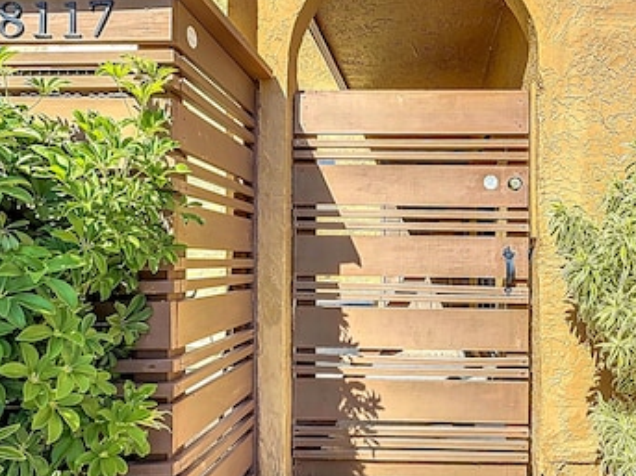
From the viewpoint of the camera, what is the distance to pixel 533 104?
4200 millimetres

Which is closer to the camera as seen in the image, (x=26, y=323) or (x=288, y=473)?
(x=26, y=323)

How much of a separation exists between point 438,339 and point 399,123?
1760mm

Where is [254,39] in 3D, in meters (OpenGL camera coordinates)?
(-0.45, 1.55, -4.54)

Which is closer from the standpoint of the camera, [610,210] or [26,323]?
[26,323]

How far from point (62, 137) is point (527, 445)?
373 cm

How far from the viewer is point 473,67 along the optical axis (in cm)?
877

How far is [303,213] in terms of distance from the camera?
4538mm

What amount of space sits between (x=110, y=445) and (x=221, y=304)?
4.44ft

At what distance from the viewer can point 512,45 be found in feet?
20.9

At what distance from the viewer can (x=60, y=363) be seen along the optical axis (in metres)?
2.25

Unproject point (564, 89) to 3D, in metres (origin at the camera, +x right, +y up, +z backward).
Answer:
(1.87, 1.12, -3.92)

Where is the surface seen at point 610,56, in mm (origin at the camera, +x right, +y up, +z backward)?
(2204, 1373, -3846)

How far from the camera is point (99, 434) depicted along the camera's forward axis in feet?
8.11

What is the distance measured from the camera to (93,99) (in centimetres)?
311

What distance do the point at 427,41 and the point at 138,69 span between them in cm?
590

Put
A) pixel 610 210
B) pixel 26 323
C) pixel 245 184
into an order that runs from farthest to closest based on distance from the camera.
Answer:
pixel 245 184
pixel 610 210
pixel 26 323

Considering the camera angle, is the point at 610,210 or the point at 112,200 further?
the point at 610,210

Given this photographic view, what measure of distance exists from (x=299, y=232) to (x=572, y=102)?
7.70 ft

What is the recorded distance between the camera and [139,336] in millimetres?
2961

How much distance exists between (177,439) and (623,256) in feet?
8.74

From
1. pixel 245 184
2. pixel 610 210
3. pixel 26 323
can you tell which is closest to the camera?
pixel 26 323

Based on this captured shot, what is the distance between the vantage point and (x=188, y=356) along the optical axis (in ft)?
10.5
